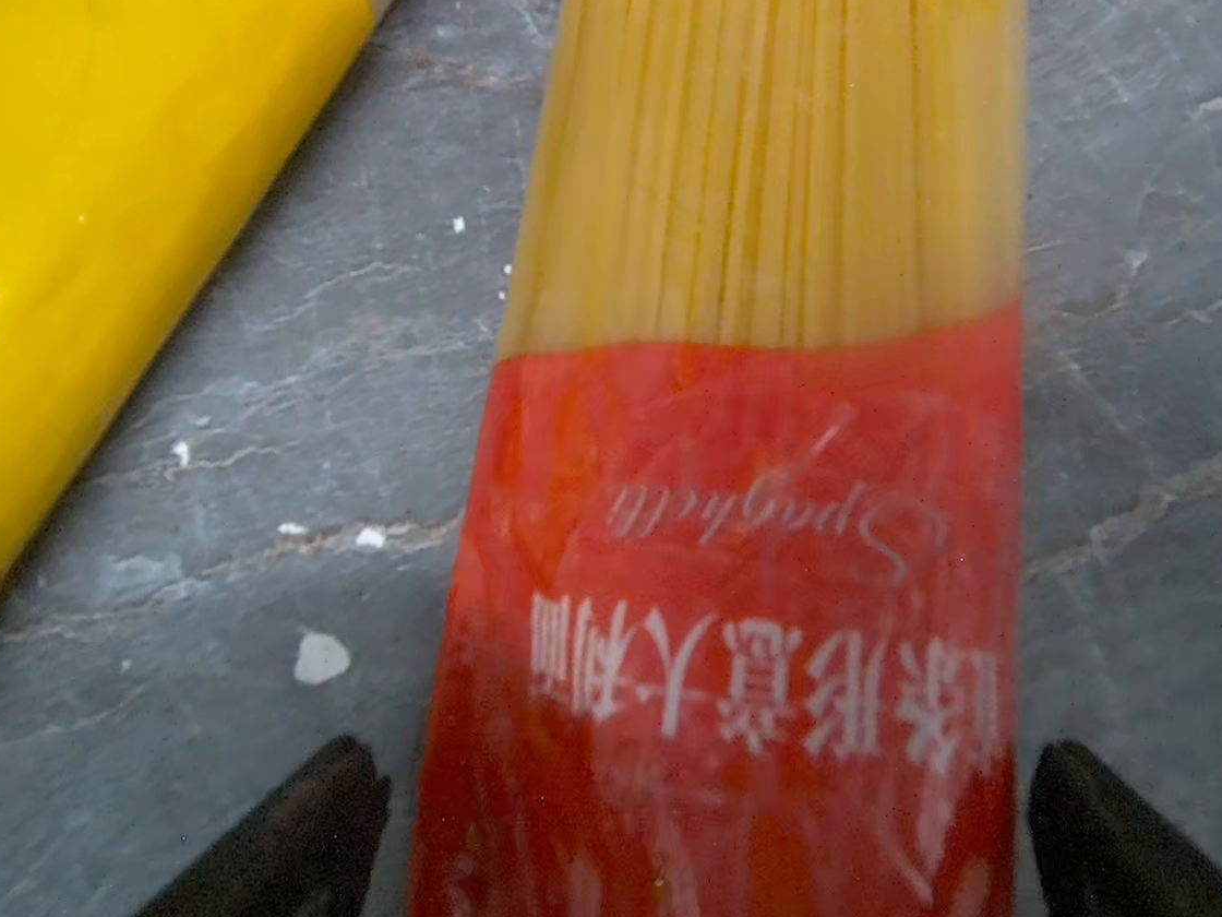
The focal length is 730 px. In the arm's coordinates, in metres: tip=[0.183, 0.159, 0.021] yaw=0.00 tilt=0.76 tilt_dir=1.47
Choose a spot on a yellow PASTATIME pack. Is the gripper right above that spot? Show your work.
Yellow PASTATIME pack: pixel (39, 32)
Spot straight below the gripper: (704, 770)
Gap right in the image ≈ -0.094 m
Gap up in the image ≈ 0.092 m
Image right, in the arm's axes = (cos(yaw), sin(yaw)) = (cos(0.00), sin(0.00)) = (1.000, 0.000)
Image up, in the arm's axes = (-sin(yaw), cos(yaw)) = (0.000, 1.000)
Move = gap right × image right + gap up × image up = -0.094 × (1.000, 0.000) + 0.092 × (0.000, 1.000) = (-0.094, 0.092) m
New position = tip + move = (0.183, 0.159) + (-0.094, 0.092) = (0.089, 0.251) m
Length of the move = √((-0.094)² + 0.092²) = 0.132 m
Lined up (within 0.02 m)? 0.132 ≥ 0.02, so no
